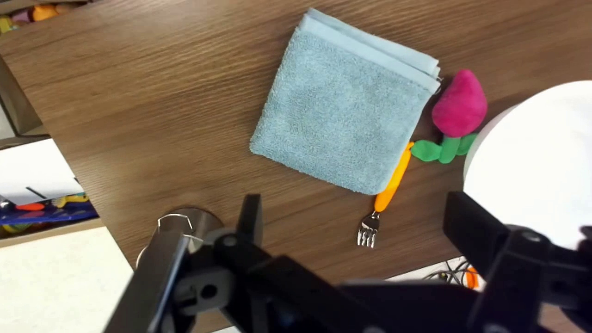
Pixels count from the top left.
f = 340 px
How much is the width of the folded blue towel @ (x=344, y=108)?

168 millimeters

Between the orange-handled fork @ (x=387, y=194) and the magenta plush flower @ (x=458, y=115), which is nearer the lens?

the magenta plush flower

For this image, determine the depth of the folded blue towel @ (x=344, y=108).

373 millimeters

